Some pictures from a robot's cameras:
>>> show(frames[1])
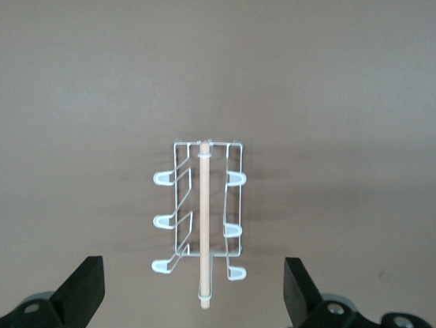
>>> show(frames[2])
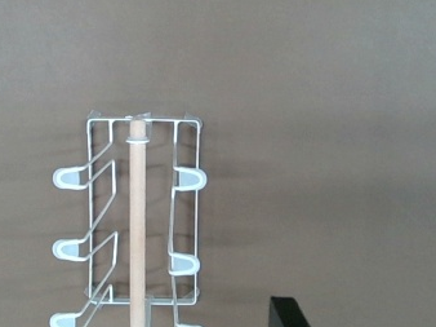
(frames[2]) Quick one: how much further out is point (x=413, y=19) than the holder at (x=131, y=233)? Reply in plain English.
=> 171 mm more distance.
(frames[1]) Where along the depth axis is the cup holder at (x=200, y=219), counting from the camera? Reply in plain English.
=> I'd say 443 mm.
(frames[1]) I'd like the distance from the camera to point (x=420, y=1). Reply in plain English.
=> Approximately 561 mm.
